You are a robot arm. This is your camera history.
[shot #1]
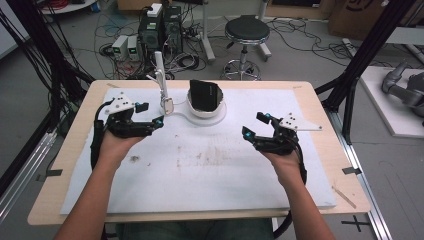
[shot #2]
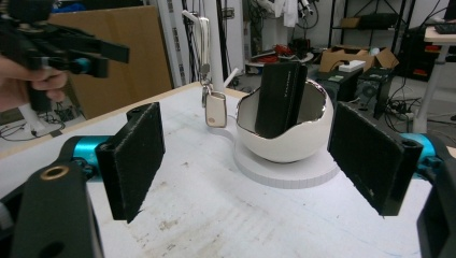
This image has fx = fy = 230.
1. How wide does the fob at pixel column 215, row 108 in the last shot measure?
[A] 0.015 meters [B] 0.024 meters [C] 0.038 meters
C
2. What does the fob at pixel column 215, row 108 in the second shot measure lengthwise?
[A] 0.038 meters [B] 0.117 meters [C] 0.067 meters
C
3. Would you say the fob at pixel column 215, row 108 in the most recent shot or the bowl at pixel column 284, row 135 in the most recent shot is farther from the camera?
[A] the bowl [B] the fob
B
